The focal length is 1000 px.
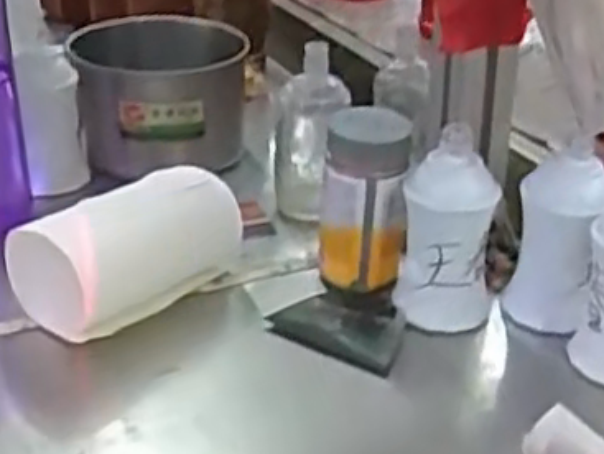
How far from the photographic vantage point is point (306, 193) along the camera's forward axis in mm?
733

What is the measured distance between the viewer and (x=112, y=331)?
589mm

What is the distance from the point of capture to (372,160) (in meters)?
0.591

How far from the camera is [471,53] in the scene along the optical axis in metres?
0.606

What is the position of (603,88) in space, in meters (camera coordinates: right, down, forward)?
(0.150, -0.069, 0.497)

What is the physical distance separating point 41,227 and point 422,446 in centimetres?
27.1

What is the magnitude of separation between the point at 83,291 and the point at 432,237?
0.202 metres

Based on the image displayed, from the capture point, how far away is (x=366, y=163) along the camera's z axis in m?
0.593

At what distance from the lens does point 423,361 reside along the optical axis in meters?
0.613

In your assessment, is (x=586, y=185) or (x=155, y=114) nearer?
(x=586, y=185)

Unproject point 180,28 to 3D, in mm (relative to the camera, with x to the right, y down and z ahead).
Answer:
(-100, -163, 826)

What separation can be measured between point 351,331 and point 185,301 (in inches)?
4.28

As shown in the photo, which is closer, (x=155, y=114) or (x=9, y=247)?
(x=9, y=247)

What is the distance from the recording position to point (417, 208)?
0.569 m

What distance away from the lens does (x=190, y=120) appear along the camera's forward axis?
0.749 metres

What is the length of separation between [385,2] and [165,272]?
0.618m

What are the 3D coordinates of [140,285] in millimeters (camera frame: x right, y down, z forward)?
(-96, 35, 595)

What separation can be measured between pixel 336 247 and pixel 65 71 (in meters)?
0.250

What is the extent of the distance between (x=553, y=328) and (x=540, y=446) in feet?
0.873

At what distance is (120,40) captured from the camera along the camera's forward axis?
822 millimetres

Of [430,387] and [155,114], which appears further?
[155,114]
